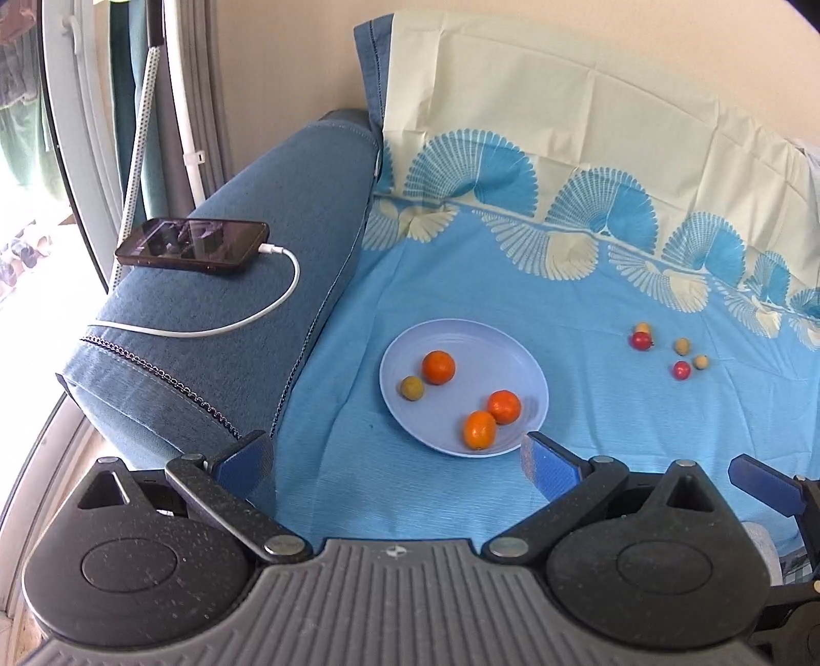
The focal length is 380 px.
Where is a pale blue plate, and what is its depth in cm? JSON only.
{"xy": [491, 361], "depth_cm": 46.3}
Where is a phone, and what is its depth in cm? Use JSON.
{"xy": [206, 246], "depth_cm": 31.4}
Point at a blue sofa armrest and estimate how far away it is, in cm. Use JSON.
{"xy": [163, 398], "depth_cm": 22.7}
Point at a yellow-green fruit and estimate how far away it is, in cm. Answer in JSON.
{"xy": [411, 387], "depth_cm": 41.1}
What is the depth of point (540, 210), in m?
0.678
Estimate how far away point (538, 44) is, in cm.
51.4
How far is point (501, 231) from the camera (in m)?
0.634
